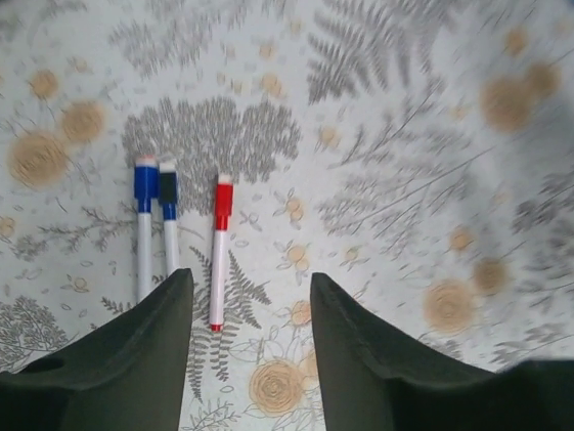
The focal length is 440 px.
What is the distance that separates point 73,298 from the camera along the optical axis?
0.980 ft

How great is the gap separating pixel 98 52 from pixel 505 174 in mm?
331

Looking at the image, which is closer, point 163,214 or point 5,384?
point 5,384

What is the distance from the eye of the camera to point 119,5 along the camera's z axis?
0.321 m

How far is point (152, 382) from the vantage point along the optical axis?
0.290 ft

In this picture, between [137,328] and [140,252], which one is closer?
[137,328]

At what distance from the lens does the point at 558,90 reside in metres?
0.381

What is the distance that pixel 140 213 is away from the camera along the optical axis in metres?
0.302

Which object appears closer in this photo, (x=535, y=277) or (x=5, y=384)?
(x=5, y=384)

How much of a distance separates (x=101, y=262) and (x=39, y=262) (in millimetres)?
43

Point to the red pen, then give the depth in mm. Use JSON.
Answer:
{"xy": [219, 271], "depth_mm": 311}

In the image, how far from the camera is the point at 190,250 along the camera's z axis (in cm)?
31.6

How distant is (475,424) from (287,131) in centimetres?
30.3

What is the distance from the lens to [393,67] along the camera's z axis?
35.6cm

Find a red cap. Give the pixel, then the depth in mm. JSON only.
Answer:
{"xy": [223, 200], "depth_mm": 311}

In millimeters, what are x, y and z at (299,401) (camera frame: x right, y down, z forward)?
(9, 137, 322)

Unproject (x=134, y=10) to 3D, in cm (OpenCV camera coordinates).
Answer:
(-11.4, -15.2, 32.3)

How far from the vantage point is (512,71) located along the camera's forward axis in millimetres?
375

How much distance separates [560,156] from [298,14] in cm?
24.4

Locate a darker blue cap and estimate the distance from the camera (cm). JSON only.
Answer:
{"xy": [168, 191], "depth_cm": 30.6}
